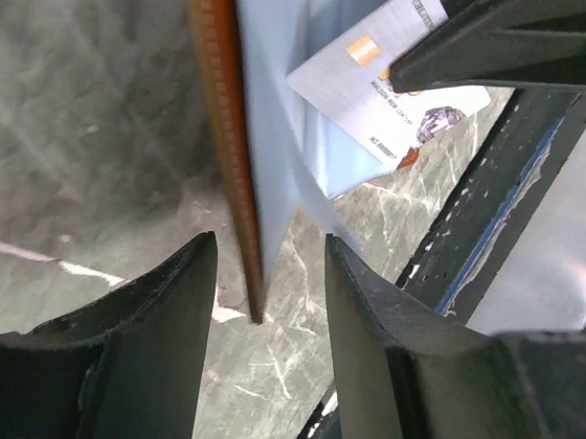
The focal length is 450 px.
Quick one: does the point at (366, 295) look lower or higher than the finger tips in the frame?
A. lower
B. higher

A

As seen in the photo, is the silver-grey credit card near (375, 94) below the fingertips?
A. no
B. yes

A

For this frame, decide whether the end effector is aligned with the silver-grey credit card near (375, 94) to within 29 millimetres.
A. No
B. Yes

A

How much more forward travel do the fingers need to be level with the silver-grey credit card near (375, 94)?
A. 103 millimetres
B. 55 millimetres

B

